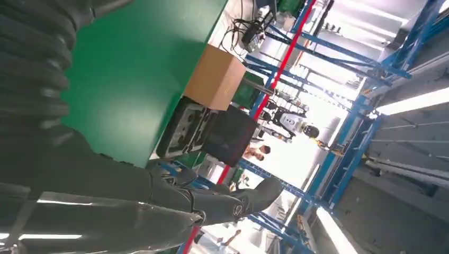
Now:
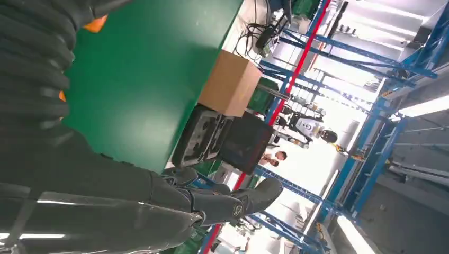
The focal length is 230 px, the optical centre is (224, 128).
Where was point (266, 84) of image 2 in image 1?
[252, 79]
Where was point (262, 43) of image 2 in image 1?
[248, 38]
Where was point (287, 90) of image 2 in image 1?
[272, 85]
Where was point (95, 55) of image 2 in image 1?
[82, 46]
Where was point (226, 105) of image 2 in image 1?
[211, 99]
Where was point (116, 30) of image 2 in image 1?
[103, 22]
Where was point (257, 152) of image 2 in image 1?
[241, 146]
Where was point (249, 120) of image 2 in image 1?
[234, 114]
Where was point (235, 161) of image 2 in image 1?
[220, 154]
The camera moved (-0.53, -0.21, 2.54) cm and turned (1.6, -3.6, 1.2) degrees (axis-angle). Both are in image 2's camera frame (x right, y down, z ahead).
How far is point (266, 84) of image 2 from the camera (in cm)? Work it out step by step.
Match in image 1: (252, 79)
Lens distortion: small
Corrected for the turn = (252, 79) rotated by (-1.6, 3.6, -1.2) degrees = (266, 85)
Parallax in y = 85 − 84 = 1 px, too small to triangulate
Estimated depth ≈ 246.6 cm
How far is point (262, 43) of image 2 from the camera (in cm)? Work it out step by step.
Match in image 1: (248, 38)
Lens distortion: small
Corrected for the turn = (248, 38) rotated by (-1.6, 3.6, -1.2) degrees = (261, 44)
Parallax in x = 261 − 262 = -1 px, too small to triangulate
Estimated depth ≈ 114.3 cm
